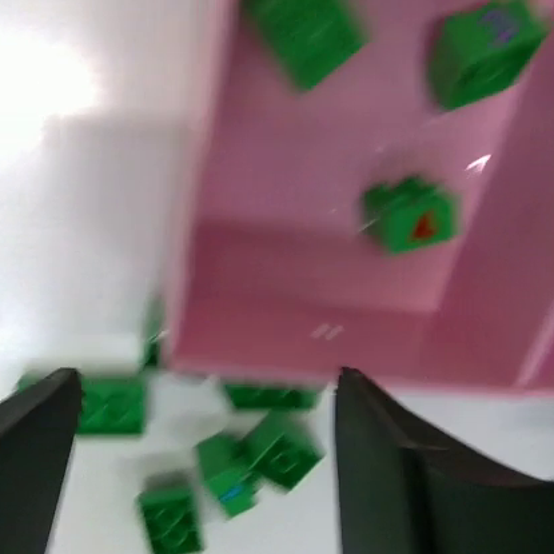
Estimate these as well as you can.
Which side of the green lego at (483, 47) is the inner side, facing the green brick at (282, 453), in the image, right or left?
Options: left | right
Answer: left
Which way would a fan aimed from the green lego at (483, 47) at the green brick at (282, 453) push the air, left or right as seen by the camera?
Options: right | left
Answer: left
Suppose someone stood far beyond both objects, looking straight back toward the camera. Which would be farther from them, the green brick at (282, 453) or the green lego at (483, 47)?
Options: the green lego | the green brick
Answer: the green lego
If the image is covered over from the top downward, is the green lego at (483, 47) hidden before the green brick at (282, 453)?
Options: no | yes
Answer: yes
Rebuilding this photo as paper cutout layers, should the green brick at (282, 453) be placed in front of the green lego at (483, 47)?
Options: yes | no
Answer: no
